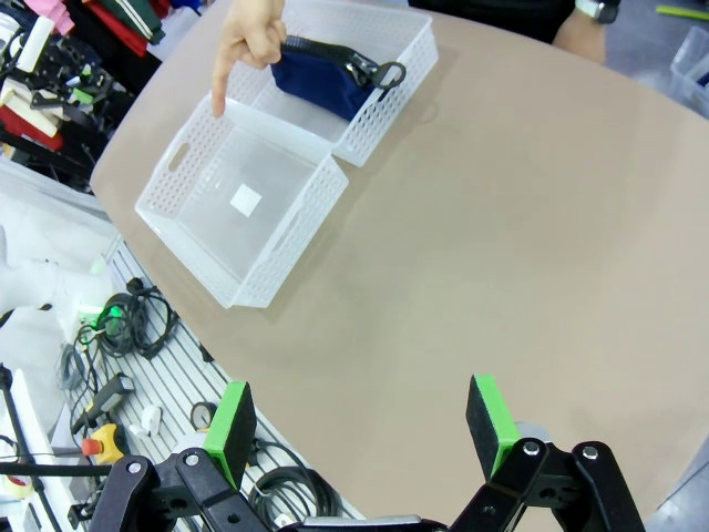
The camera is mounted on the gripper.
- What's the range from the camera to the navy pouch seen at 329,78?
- Around 47.4 cm.
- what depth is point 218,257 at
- Around 55.6 cm.
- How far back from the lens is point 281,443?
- Around 59.1 cm.
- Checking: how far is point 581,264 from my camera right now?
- Around 35.7 cm.
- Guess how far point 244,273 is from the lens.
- Around 52.9 cm.
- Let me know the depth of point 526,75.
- Around 42.6 cm.
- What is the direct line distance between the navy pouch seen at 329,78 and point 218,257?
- Around 29.1 cm.
